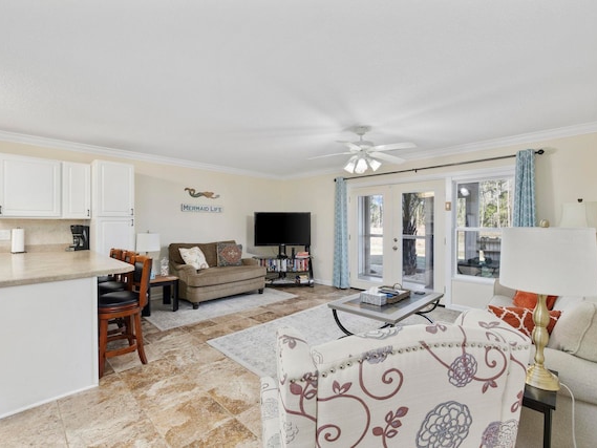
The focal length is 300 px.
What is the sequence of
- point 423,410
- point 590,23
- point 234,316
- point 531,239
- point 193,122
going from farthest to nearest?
point 234,316 → point 193,122 → point 590,23 → point 531,239 → point 423,410

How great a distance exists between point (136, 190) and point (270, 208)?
274cm

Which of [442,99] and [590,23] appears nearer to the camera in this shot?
[590,23]

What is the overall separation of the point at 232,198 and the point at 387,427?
5.71 metres

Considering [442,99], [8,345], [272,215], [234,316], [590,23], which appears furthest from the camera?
[272,215]

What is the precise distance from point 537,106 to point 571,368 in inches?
101

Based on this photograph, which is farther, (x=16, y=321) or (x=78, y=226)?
(x=78, y=226)

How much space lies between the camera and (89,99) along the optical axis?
2.79m

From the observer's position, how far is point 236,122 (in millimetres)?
3346

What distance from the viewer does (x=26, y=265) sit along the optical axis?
2.59 meters

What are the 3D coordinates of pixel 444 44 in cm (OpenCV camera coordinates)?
(92, -113, 187)

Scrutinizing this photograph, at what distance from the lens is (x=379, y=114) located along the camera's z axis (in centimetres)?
304

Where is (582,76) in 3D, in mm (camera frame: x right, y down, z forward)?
(2161, -1123, 2208)

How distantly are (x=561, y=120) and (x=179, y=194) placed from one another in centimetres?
547

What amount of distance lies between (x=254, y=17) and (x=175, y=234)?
4389mm

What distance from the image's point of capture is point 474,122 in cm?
327

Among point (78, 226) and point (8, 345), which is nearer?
point (8, 345)

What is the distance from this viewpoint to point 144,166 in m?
4.99

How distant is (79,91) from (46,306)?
5.83 ft

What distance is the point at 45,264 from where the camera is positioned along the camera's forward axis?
2648mm

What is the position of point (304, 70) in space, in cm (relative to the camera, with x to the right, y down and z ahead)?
(5, -113, 222)

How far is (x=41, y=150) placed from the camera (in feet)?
13.4

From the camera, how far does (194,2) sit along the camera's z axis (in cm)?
157
